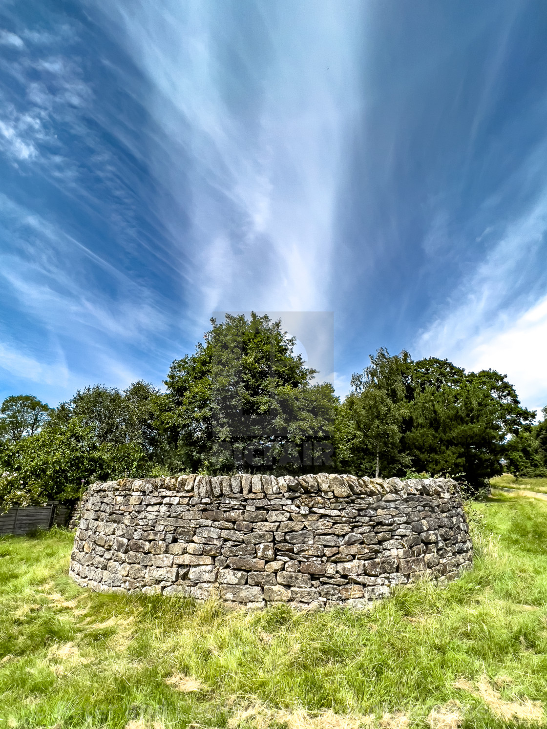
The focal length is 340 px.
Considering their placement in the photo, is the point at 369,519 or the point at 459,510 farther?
the point at 459,510

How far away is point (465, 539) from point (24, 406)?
137 feet

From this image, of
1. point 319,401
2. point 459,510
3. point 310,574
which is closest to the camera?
point 310,574

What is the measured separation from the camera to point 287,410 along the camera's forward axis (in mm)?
20484

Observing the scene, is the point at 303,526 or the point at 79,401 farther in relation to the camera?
the point at 79,401

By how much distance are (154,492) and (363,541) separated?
12.5 feet

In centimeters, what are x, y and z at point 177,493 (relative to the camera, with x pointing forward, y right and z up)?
(611, -175, -234)

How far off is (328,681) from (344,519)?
7.18ft

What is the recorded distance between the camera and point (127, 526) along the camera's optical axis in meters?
6.37

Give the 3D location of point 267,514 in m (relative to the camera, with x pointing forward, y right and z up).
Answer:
(5.57, -0.10, -2.48)

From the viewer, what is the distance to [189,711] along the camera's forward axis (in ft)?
10.1

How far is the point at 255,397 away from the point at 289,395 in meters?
2.02

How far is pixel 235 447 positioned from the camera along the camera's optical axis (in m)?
19.9

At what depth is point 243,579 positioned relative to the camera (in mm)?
5312

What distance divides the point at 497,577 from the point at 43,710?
6830mm

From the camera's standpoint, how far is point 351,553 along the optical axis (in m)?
5.29

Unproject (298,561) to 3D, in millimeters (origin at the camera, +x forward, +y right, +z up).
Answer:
(5285, 395, -3101)

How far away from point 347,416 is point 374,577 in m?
23.6

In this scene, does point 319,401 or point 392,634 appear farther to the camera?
point 319,401

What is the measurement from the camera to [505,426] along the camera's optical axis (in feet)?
82.5

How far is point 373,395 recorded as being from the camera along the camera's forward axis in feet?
87.8

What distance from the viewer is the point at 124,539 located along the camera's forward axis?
629 cm

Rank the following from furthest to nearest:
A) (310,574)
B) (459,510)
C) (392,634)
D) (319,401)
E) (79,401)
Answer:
1. (79,401)
2. (319,401)
3. (459,510)
4. (310,574)
5. (392,634)
